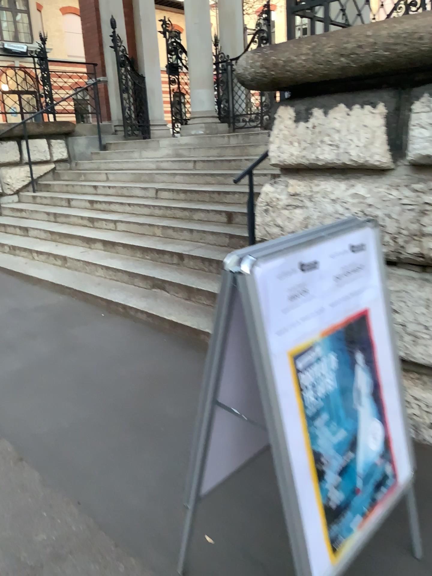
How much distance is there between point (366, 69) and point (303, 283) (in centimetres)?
136

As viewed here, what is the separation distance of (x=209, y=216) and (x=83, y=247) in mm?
1360

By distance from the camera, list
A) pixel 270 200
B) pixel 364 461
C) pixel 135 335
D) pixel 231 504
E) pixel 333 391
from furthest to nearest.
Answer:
pixel 135 335 > pixel 270 200 > pixel 231 504 > pixel 364 461 > pixel 333 391

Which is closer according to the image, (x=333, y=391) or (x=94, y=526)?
(x=333, y=391)

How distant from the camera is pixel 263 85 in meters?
2.39

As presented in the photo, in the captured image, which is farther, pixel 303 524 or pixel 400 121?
pixel 400 121

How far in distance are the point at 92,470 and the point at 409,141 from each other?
1994mm

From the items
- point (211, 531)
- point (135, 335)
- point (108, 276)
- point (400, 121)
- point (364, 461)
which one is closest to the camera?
point (364, 461)

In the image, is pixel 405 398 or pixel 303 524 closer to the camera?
pixel 303 524

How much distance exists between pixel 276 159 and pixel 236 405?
1.54 m

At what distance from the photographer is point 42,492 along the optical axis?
202 cm

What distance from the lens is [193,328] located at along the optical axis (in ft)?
11.2

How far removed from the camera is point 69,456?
7.29 ft

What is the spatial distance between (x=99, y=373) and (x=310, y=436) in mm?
1948

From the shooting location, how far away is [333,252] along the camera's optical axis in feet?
4.08

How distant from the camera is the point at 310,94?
239 cm

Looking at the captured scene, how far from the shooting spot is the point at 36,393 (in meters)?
2.77

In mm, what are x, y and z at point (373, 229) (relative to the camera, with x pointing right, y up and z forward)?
(459, 151, 1388)

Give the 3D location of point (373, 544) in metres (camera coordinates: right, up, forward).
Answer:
(0.56, -0.94, 1.71)

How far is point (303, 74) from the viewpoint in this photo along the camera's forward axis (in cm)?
221

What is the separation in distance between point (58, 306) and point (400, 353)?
290cm

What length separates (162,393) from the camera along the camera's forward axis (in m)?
2.73

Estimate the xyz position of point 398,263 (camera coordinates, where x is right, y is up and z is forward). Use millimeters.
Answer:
(836, 84, 2186)
